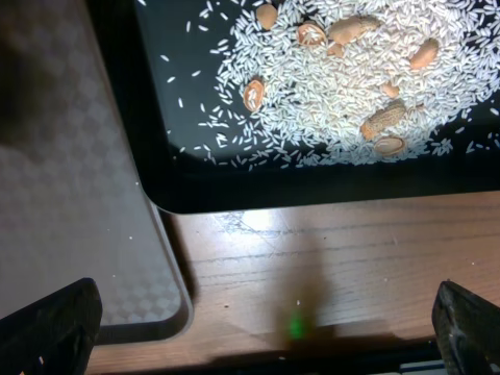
the black tray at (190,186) forward offset from the fingertips along the gripper's pointing direction ... 158 millimeters
the black tray left or right of hand ... left
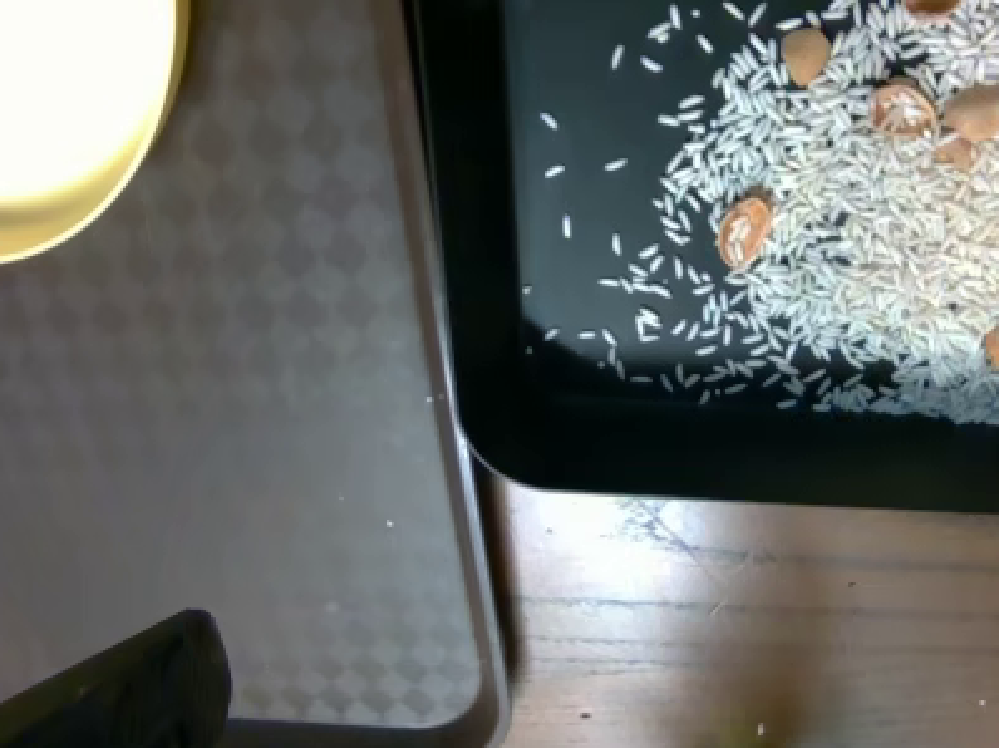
the black tray at (578,430) forward offset from the fingertips along the gripper's pointing direction ... 155 millimeters
the black tray at (578,430) left or right of hand ... left
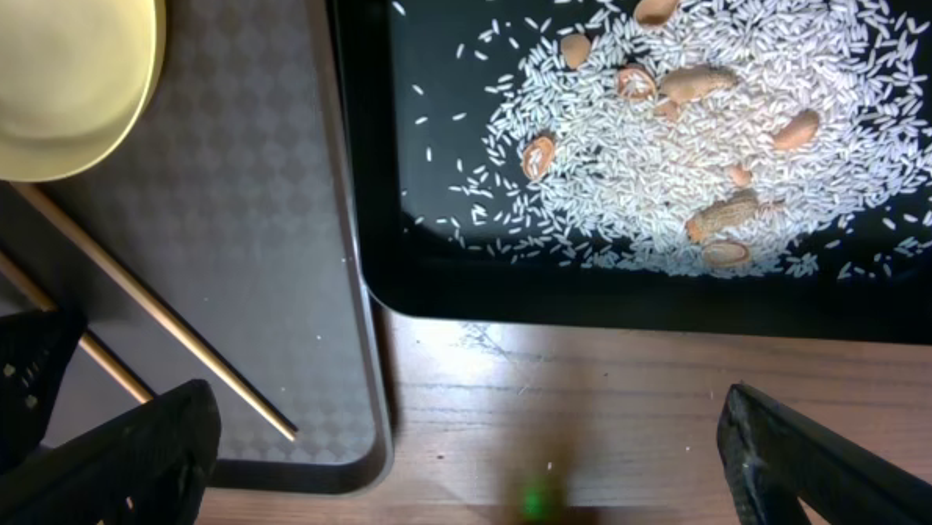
the black tray at (433,281) forward offset from the fingertips along the gripper's pointing direction ... 153 millimeters
the black tray at (433,281) left or right of hand ... left
